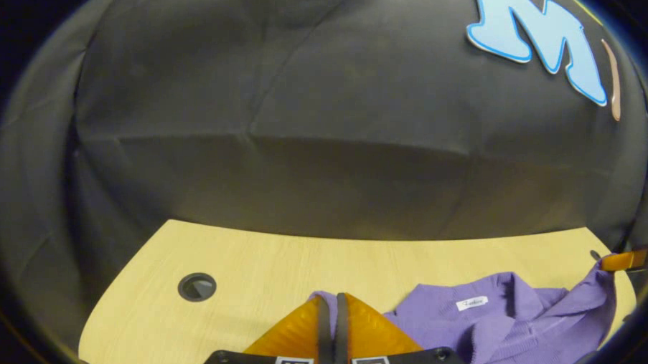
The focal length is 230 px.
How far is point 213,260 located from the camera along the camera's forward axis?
1.042ft

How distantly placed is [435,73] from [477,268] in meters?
0.379

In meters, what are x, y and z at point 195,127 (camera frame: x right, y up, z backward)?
(-0.219, 0.107, -0.337)

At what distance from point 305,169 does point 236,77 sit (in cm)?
19.7

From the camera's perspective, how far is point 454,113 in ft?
0.926

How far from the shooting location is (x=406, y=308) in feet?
0.835

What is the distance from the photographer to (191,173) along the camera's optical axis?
0.380m

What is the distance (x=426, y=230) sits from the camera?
0.388m

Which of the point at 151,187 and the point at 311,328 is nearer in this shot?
the point at 311,328

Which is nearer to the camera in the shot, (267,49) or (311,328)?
(311,328)

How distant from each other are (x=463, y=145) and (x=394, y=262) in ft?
0.806

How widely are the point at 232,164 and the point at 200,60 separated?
21.4 centimetres

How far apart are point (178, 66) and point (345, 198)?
396 mm

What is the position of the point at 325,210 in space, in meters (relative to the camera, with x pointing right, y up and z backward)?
(0.002, -0.054, -0.384)

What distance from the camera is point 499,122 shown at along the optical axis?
10.74 inches

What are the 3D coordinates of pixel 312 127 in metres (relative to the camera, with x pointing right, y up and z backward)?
(-0.017, 0.088, -0.321)

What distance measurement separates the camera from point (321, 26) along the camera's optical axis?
25.3 cm

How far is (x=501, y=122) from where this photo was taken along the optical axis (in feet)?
0.892

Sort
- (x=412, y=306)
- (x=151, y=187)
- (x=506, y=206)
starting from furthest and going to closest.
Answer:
(x=151, y=187)
(x=506, y=206)
(x=412, y=306)

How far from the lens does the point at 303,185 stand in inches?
14.44

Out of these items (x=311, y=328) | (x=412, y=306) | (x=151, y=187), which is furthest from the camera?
(x=151, y=187)

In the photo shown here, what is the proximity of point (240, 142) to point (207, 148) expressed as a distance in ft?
0.227

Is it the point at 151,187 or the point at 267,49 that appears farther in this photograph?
the point at 151,187
